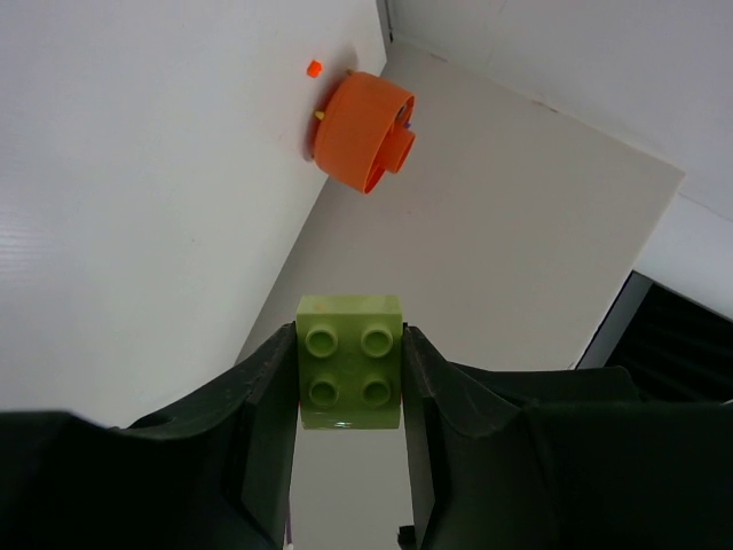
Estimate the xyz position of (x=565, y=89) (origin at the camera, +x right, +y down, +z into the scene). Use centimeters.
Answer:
(30.7, -29.3, 70.2)

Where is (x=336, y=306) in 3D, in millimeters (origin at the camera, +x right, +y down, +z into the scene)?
(-11, 9, 138)

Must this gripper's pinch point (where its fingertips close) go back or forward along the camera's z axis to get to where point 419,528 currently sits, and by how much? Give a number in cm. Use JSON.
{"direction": "back", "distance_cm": 5.6}

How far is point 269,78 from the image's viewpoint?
0.42m

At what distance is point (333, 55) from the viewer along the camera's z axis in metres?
0.53

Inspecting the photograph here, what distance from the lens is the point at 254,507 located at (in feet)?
0.28

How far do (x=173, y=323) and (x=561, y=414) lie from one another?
1.678ft

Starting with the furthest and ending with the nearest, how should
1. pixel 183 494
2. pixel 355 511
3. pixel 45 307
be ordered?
pixel 355 511 → pixel 45 307 → pixel 183 494

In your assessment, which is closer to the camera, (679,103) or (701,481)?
(701,481)

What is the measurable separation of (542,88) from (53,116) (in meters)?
0.71

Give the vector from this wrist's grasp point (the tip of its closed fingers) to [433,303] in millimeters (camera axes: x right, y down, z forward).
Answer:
(125, 33, 696)

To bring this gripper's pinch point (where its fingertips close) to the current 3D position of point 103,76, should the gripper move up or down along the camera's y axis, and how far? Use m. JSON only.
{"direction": "up", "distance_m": 0.128}

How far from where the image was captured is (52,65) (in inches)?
8.46

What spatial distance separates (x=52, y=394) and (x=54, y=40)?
263mm

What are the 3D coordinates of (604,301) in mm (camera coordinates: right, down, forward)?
(424, 48, 810)

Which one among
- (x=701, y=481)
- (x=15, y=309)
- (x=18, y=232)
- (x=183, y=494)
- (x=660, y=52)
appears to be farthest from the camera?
(x=660, y=52)

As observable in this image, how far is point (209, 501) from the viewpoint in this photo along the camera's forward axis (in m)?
0.06

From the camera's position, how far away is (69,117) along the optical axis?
0.24 m

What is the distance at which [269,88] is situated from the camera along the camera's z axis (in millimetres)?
426

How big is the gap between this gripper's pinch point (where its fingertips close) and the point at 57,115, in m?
0.20

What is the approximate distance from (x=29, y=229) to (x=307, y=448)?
73.5 centimetres

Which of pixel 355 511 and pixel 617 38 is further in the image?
pixel 355 511

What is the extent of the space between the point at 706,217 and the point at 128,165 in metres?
0.97

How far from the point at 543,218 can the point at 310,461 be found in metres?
0.64

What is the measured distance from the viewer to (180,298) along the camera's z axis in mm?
473

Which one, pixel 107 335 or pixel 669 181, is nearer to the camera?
pixel 107 335

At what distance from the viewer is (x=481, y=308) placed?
837mm
